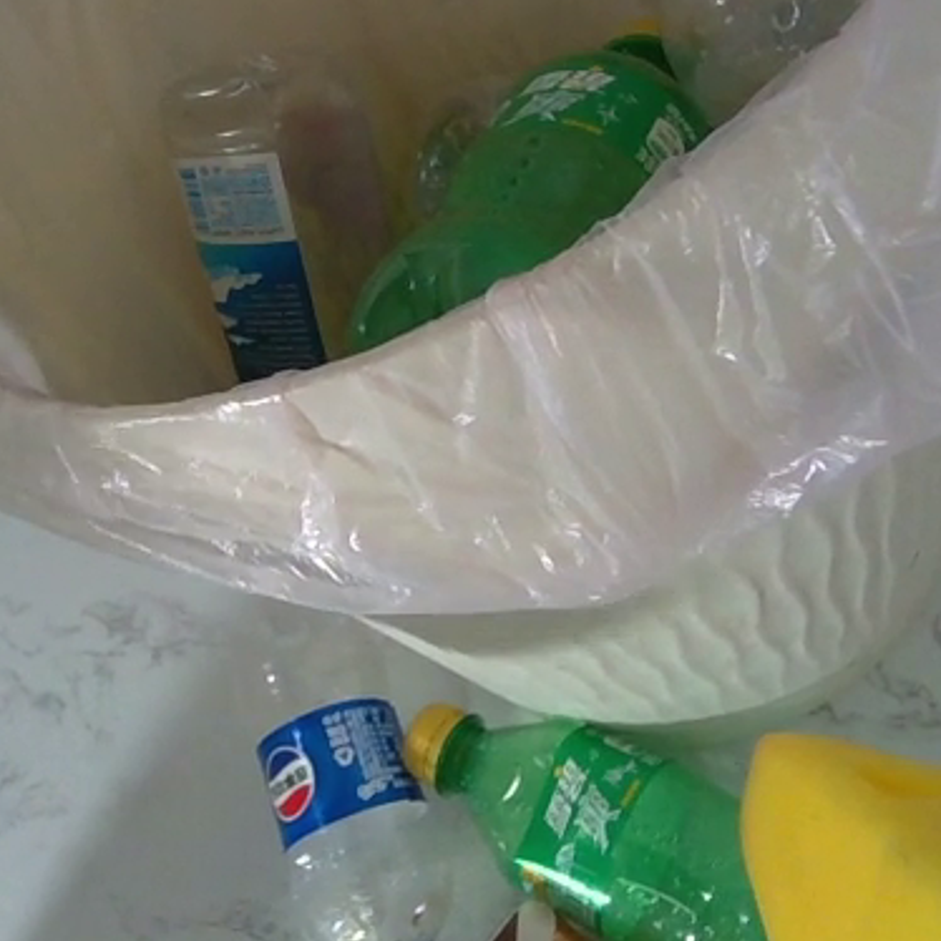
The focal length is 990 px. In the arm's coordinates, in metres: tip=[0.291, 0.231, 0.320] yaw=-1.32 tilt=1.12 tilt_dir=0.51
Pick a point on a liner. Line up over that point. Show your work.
Liner: pixel (756, 318)
Going straight down, the gripper lands: below the picture
Gap right in the picture ≈ 0.045 m
Gap up in the picture ≈ 0.055 m
Picture right, in the arm's axes = (cos(yaw), sin(yaw)) = (cos(-1.32), sin(-1.32)) = (0.248, -0.969)
Picture up, in the arm's axes = (-sin(yaw), cos(yaw)) = (0.969, 0.248)
Move = gap right × picture right + gap up × picture up = 0.045 × (0.248, -0.969) + 0.055 × (0.969, 0.248) = (0.064, -0.030) m
Target = tip + move = (0.291, 0.231) + (0.064, -0.030) = (0.355, 0.201) m
Length of the move = √(0.064² + (-0.030)²) = 0.071 m
Lined up before moving (within 0.02 m)? 0.071 ≥ 0.02, so no
